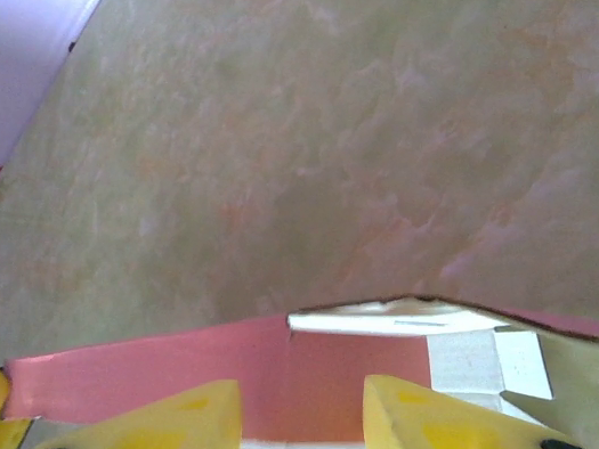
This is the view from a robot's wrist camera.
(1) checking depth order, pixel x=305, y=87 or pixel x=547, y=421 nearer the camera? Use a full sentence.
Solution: Between pixel x=305, y=87 and pixel x=547, y=421, the lens is nearest to pixel x=547, y=421.
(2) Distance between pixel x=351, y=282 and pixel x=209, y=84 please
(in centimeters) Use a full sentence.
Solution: The estimated distance from pixel x=209, y=84 to pixel x=351, y=282 is 20.4 centimeters.
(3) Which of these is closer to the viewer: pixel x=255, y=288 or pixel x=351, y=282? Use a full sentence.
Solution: Weighing pixel x=255, y=288 against pixel x=351, y=282 for camera distance, the nearer is pixel x=351, y=282.
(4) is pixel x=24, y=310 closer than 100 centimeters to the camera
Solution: Yes
